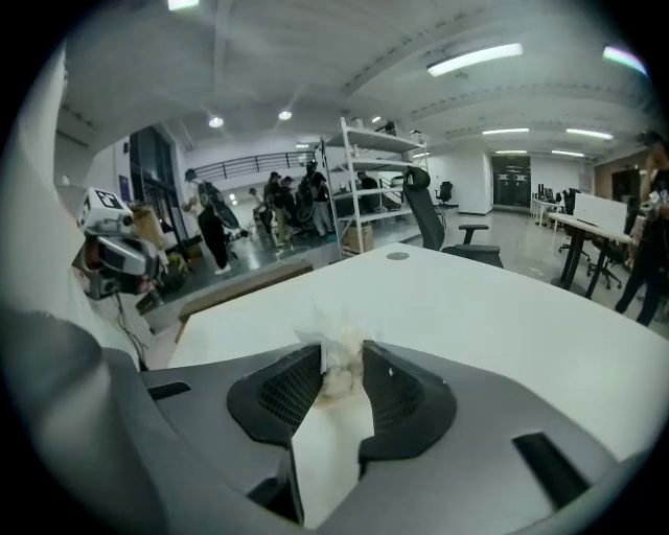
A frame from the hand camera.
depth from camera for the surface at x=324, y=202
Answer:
Maybe 2.84 metres.
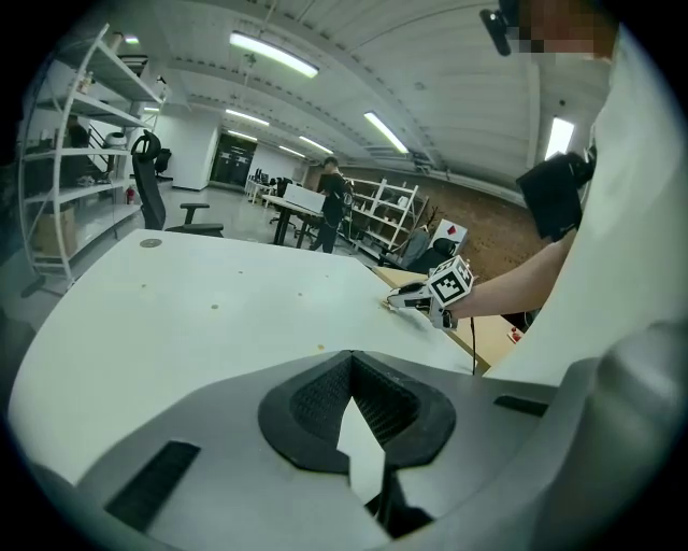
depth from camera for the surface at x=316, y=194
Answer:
Maybe 1.99 metres.
